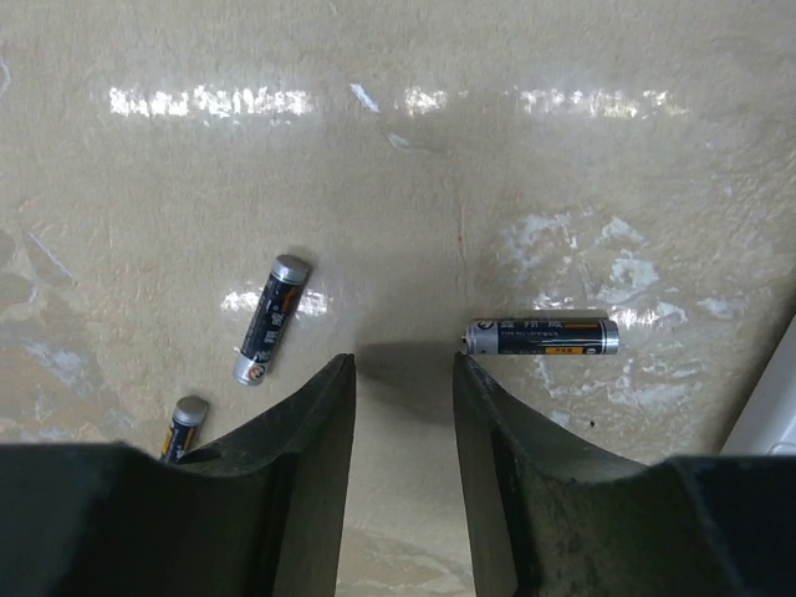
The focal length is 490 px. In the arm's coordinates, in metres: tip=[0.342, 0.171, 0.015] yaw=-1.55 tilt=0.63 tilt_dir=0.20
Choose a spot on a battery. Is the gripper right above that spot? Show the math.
Battery: at (280, 295)
Spot straight below the gripper: (405, 360)
Error right in the picture ≈ -0.035 m
Error up in the picture ≈ 0.022 m
Picture right, in the arm's axes = (cos(yaw), sin(yaw)) = (cos(-1.55), sin(-1.55)) = (0.021, -1.000)
Picture up, in the arm's axes = (-sin(yaw), cos(yaw)) = (1.000, 0.021)
Move = error right × picture right + error up × picture up = -0.035 × (0.021, -1.000) + 0.022 × (1.000, 0.021) = (0.021, 0.035) m
Target = tip + move = (0.342, 0.171) + (0.021, 0.035) = (0.363, 0.206) m
Distance to move = √(0.021² + 0.035²) = 0.041 m
Lined up (within 0.02 m)? 0.041 ≥ 0.02, so no
